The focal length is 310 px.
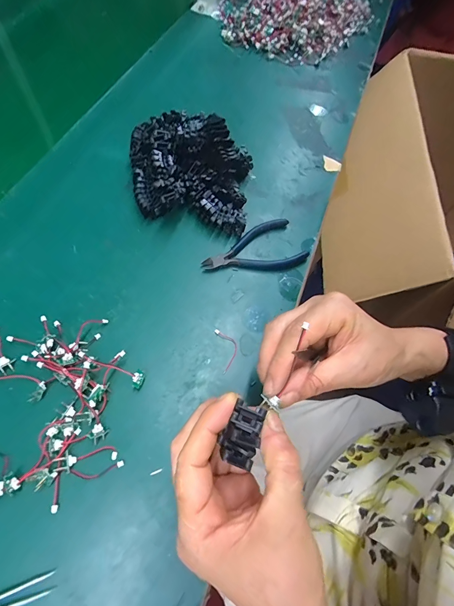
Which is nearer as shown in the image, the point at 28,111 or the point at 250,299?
the point at 250,299

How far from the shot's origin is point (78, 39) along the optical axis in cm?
122.1

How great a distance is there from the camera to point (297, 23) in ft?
1.942

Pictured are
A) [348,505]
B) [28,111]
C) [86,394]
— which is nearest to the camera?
[86,394]

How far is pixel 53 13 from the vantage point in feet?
3.780

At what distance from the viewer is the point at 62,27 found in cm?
118.8

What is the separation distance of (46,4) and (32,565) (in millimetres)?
1633

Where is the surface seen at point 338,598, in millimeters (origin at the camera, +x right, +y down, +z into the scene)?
(100, 264, 282)

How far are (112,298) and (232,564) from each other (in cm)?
24.1

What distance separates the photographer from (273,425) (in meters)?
0.194

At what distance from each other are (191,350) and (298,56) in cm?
59.7

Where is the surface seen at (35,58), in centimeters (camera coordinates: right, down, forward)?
(-75.2, -96.1, 123.6)

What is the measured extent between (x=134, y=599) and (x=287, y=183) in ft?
1.450

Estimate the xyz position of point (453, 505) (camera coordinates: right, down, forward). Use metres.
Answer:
(0.130, 0.116, 0.181)

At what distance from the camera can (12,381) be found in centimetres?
27.1

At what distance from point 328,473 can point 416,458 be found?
3.66 inches

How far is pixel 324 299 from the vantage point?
0.232 meters

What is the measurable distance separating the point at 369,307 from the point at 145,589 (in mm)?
405

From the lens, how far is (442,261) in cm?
40.0

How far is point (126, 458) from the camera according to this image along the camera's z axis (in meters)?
0.255

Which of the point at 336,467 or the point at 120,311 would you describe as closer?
the point at 120,311

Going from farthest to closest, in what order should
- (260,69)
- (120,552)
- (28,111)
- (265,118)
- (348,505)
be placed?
(28,111) > (260,69) > (265,118) > (348,505) > (120,552)

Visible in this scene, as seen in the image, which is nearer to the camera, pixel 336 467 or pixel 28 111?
pixel 336 467
